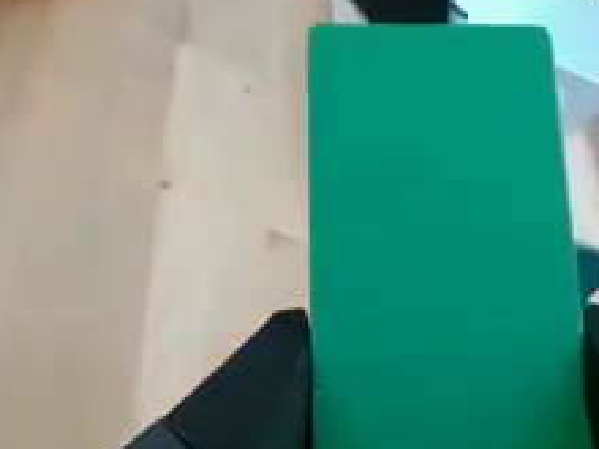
Looking at the spot at pixel (279, 444) and the spot at pixel (450, 69), what sits nearer the lens is the spot at pixel (279, 444).
Looking at the spot at pixel (417, 189) and the spot at pixel (129, 311), what sits nearer the lens is the spot at pixel (417, 189).
distance from the spot at pixel (417, 189) to the spot at pixel (129, 311) is roughly 0.230 m
The 3D distance between the spot at pixel (491, 31) and the spot at pixel (469, 121) comes to 0.012 m.
From the lens, the spot at pixel (469, 121) is about 0.098 m away.
The Euclidean distance from the spot at pixel (510, 118) to the spot at pixel (279, 444) measures 0.045 m.
The range from the camera to the spot at pixel (510, 118) is 0.098 m.
